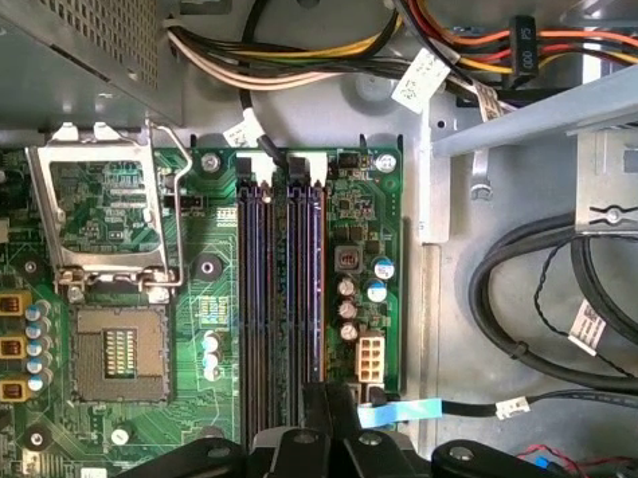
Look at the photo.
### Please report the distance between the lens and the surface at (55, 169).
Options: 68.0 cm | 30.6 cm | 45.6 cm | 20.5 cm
20.5 cm

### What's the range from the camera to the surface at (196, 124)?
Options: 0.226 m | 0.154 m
0.226 m

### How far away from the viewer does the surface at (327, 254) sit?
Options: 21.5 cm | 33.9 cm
21.5 cm

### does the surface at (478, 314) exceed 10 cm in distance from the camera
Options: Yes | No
Yes

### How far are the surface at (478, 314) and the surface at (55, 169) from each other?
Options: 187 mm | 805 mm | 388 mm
187 mm

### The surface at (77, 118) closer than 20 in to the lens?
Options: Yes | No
Yes

